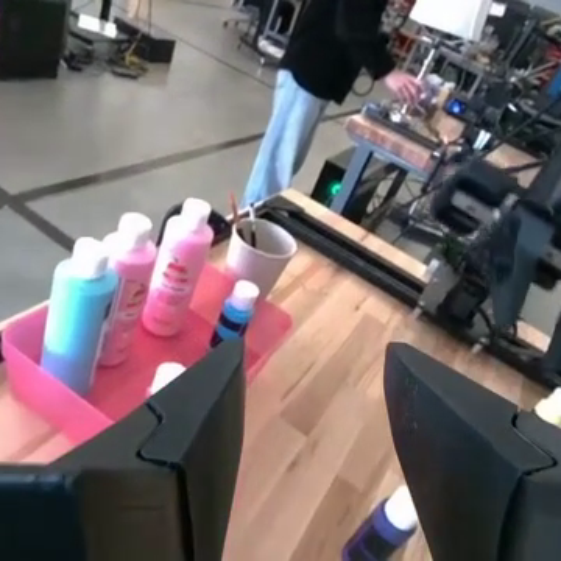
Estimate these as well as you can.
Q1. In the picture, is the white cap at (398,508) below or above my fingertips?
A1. below

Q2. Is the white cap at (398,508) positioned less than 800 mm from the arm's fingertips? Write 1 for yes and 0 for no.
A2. 1

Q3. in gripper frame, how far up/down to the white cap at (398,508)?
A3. down 242 mm

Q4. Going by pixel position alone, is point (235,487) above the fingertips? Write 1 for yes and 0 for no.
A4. 0

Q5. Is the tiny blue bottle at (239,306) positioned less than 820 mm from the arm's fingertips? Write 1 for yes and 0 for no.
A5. 1

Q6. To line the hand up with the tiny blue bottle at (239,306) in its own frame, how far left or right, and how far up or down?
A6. left 45 mm, down 148 mm

